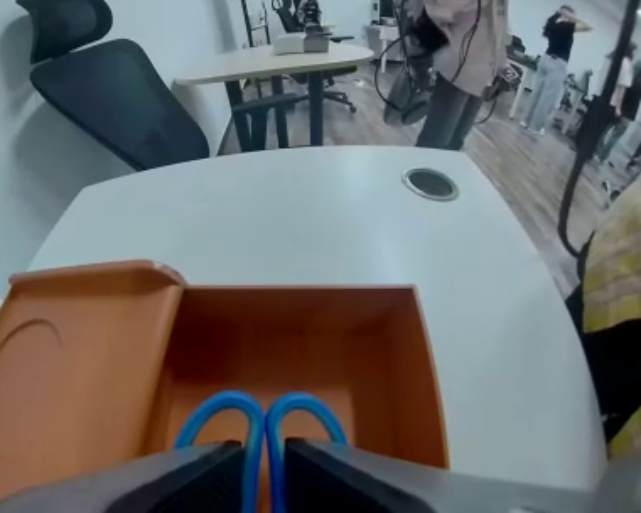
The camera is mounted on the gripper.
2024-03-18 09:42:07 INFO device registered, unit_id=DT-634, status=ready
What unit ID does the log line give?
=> The unit ID in the log line is DT-634.
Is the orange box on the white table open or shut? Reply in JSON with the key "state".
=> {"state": "open"}
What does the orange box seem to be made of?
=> Plastic
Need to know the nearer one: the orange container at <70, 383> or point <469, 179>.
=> orange container at <70, 383>
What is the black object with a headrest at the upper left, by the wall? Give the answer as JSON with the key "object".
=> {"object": "office chair"}
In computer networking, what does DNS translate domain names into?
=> IP addresses
